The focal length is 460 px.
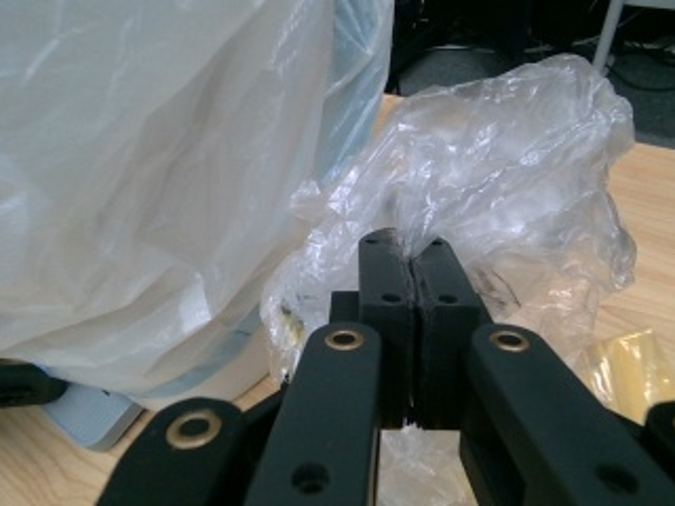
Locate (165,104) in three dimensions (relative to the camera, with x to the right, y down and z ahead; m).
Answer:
(-0.044, -0.039, 0.121)

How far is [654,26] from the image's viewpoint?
159.5 cm

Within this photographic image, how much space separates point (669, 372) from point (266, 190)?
0.670ft

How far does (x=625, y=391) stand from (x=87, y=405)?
27.1 centimetres

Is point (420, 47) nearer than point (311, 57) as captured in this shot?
No

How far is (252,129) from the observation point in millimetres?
150

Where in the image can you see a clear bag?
(507, 201)

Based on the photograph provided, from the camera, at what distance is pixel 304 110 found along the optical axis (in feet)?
0.511

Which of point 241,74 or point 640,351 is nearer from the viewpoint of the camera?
point 241,74

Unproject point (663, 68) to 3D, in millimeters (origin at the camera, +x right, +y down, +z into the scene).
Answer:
(1150, -652, 1545)

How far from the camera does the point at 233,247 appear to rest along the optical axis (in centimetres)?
17.0

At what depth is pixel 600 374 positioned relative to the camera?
19.4 centimetres

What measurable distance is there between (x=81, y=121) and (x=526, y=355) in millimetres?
104

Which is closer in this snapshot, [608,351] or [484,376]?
[484,376]

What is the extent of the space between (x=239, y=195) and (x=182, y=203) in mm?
19

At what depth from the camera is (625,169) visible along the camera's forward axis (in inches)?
13.32

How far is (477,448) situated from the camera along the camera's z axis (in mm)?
74

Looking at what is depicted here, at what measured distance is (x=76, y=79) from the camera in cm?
10.1
